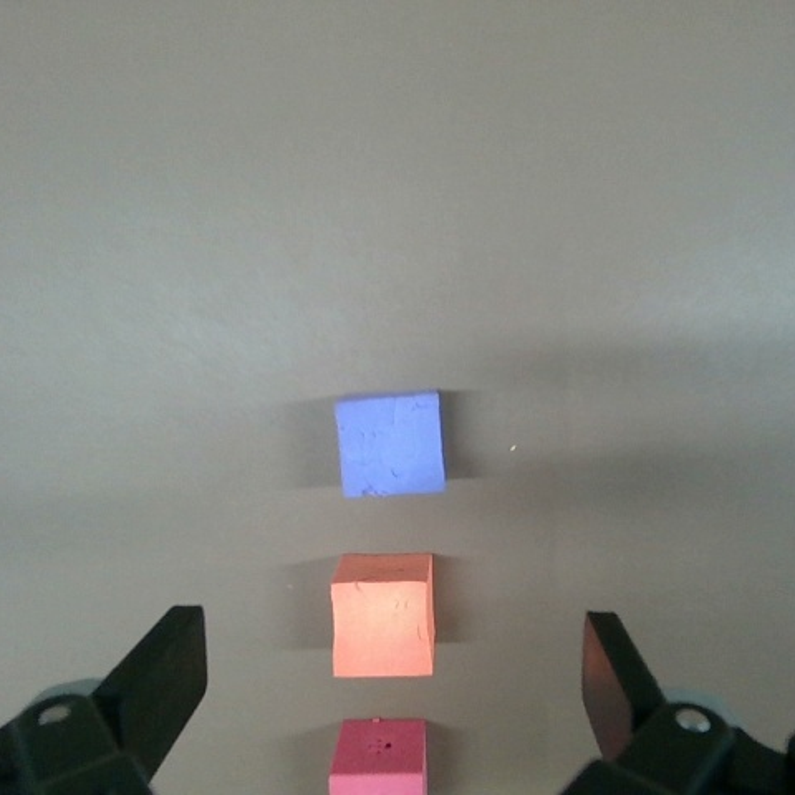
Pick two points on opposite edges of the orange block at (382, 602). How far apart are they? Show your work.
Real size ≈ 7.6 cm
Endpoints: (381, 554), (384, 675)
Apparent size = √((384 - 381)² + (675 - 554)²) = 121 px
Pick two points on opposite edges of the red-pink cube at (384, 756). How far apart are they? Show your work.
Real size ≈ 6.1 cm
Endpoints: (333, 756), (426, 756)
Apparent size = 426 - 333 = 93 px
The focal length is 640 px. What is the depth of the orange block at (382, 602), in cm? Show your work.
Depth = focal length × real size / apparent size = 640 × 7.6 / 121 = 40.2 cm
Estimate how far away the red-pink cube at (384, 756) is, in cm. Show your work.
Depth = focal length × real size / apparent size = 640 × 6.1 / 93 = 42.0 cm
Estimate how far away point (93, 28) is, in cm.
41.6
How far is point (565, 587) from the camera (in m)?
0.451
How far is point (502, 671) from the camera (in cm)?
45.8
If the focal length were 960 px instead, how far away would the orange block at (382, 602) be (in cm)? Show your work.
Depth = focal length × real size / apparent size = 960 × 7.6 / 121 = 60.3 cm
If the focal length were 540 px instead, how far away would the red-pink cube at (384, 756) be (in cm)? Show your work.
Depth = focal length × real size / apparent size = 540 × 6.1 / 93 = 35.4 cm
